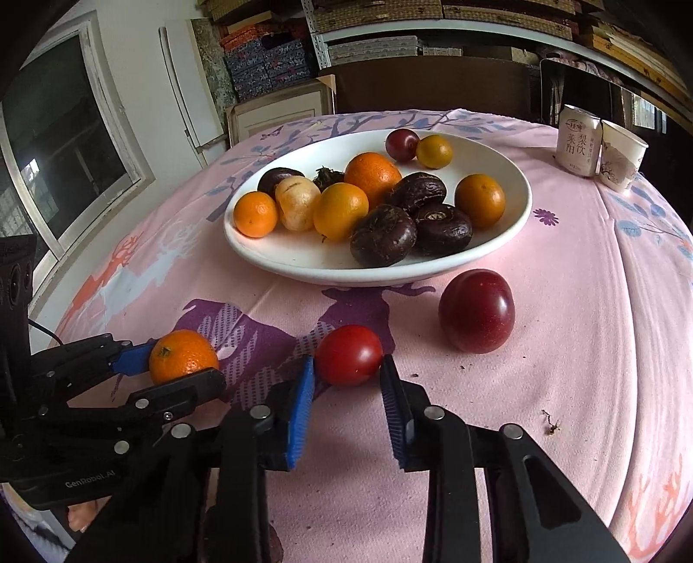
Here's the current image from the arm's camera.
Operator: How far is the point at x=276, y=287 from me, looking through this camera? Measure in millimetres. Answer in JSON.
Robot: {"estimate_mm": 182}
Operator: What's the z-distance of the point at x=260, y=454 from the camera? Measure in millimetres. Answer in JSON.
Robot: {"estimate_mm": 63}
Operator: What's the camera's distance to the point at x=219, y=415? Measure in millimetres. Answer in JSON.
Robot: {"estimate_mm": 126}
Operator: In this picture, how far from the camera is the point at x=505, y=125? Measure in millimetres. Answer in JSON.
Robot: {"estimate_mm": 343}
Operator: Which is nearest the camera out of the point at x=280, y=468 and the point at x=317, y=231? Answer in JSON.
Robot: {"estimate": "point at x=280, y=468"}
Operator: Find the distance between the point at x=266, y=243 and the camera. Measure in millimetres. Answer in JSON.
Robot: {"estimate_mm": 188}
